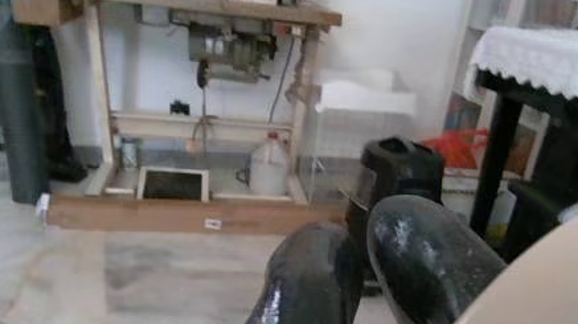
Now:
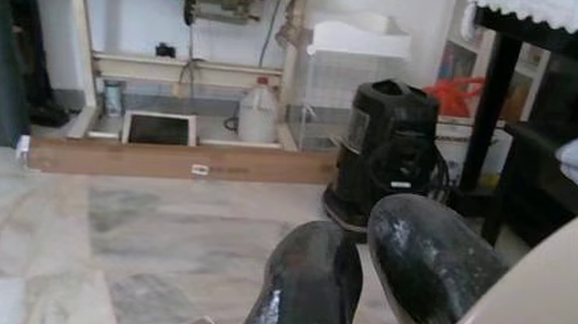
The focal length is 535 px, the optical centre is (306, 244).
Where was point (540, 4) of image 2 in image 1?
[538, 70]
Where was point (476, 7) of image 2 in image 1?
[478, 70]
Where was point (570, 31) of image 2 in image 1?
[568, 97]
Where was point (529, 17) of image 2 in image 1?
[528, 82]
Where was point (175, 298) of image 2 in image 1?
out of view
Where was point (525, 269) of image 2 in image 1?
on the gripper
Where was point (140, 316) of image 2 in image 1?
out of view
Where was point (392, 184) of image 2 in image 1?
hidden
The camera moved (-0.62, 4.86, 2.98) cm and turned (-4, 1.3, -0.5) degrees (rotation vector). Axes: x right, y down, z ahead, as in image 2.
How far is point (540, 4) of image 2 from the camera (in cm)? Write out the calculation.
Match in image 1: (538, 70)
Lens distortion: small
Corrected for the turn = (538, 70) rotated by (4, -1.3, 0.5) degrees = (531, 32)
Parallax in y = 32 - 4 = 28 px
Pixels from centre = 32 - 244 = -212 px
Depth = (focal length · move down - pixels from centre · move ahead) / parallax = (535 · 4.86 - (-212) · 2.98) / 28 = (2600.1 - (-631.76)) / 28 = 3231.86 / 28 = 115.4 cm
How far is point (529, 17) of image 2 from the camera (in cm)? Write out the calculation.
Match in image 1: (528, 82)
Lens distortion: small
Corrected for the turn = (528, 82) rotated by (4, -1.3, 0.5) degrees = (521, 44)
Parallax in y = 44 - 17 = 27 px
Pixels from centre = 44 - 244 = -200 px
Depth = (focal length · move down - pixels from centre · move ahead) / parallax = (535 · 4.86 - (-200) · 2.98) / 27 = (2600.1 - (-596)) / 27 = 3196.1 / 27 = 118.4 cm
